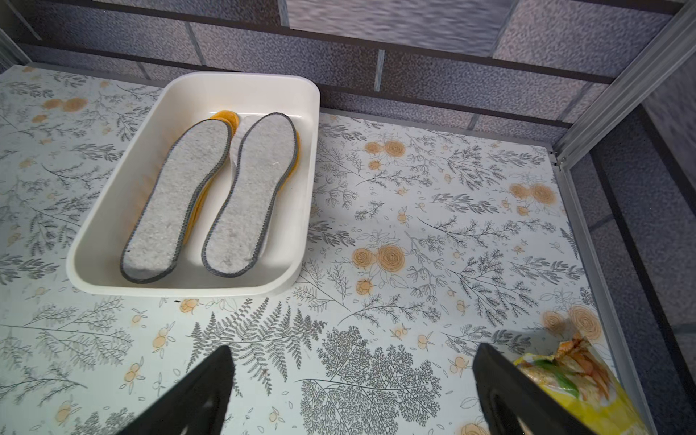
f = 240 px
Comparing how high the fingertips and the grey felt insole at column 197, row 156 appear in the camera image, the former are lower.
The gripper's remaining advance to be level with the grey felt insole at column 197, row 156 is 30.4 cm.
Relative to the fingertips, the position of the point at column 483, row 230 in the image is higher.
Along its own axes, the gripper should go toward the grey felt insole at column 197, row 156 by 23.6 cm to the left and 0.4 cm up.
